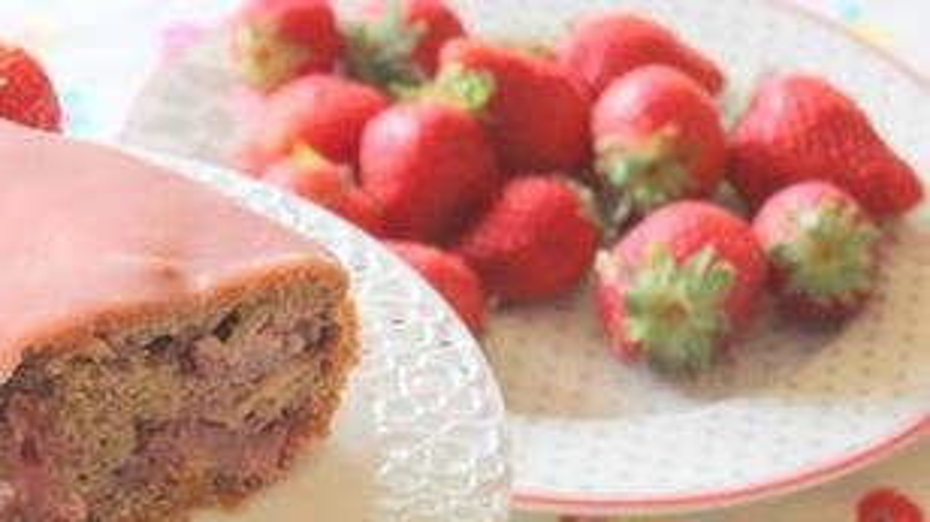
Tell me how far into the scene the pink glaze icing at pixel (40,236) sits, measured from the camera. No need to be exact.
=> Around 46 centimeters.
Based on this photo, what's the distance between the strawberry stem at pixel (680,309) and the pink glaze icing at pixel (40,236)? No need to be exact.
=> ~20 centimeters
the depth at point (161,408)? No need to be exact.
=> I'd say 47 centimeters.
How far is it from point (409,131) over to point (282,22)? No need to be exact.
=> ~5 centimeters
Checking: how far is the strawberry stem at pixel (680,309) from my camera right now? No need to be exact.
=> The camera is 61 centimeters from the strawberry stem at pixel (680,309).
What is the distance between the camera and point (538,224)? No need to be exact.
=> Somewhere near 64 centimeters.
